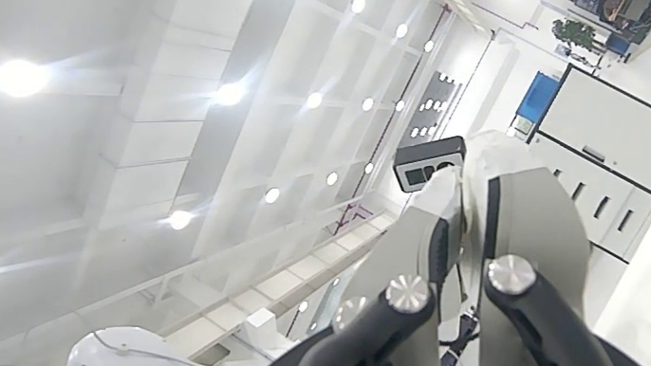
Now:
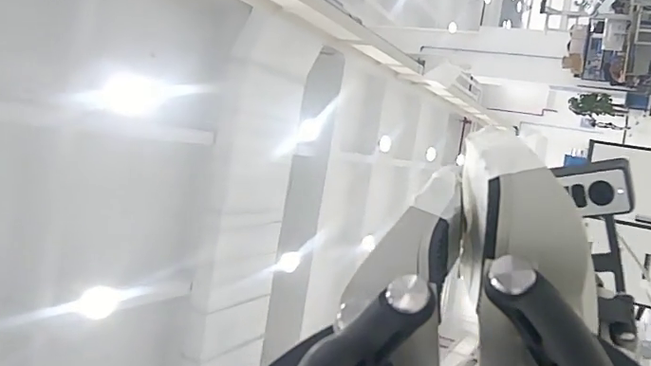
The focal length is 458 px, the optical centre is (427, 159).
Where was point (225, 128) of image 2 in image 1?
out of view
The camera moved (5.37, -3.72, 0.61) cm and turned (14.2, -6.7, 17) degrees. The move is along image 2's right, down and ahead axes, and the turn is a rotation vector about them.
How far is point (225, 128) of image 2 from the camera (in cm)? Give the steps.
In image 1: out of view, so can't triangulate
Depth: about 345.0 cm
